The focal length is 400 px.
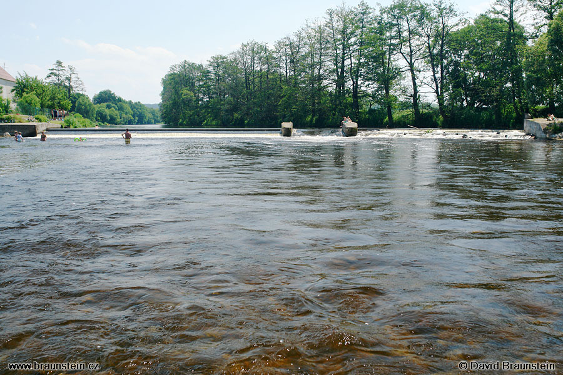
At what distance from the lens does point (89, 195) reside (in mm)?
9414

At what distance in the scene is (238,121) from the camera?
248 feet

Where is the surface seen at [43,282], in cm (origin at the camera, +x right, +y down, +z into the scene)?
(-242, 96, 408)

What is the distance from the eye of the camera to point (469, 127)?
47.4 m

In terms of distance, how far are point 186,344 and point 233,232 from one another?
10.3ft

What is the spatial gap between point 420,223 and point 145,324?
15.6 ft

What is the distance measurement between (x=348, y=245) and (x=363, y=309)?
185 cm

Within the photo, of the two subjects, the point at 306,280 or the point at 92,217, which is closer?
the point at 306,280

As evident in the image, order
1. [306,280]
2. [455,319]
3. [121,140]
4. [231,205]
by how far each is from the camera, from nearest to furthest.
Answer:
[455,319]
[306,280]
[231,205]
[121,140]

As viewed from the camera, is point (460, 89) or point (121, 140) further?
point (460, 89)

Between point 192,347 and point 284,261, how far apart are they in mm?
1964

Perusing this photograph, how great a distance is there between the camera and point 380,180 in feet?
38.1

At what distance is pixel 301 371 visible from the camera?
2621 millimetres

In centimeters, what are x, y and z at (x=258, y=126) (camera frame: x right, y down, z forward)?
(-389, -1039, 6844)

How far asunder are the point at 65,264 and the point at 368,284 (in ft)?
11.3

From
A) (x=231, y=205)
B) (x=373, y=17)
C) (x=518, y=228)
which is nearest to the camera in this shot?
(x=518, y=228)

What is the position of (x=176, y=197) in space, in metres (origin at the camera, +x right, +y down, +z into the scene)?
(-2.36, 0.23, 8.99)

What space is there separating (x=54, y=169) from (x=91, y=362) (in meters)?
14.1

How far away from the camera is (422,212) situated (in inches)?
291

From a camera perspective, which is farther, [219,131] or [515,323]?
[219,131]

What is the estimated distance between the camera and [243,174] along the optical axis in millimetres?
13266

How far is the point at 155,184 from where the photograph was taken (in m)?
11.2

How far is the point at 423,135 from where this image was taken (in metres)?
38.1
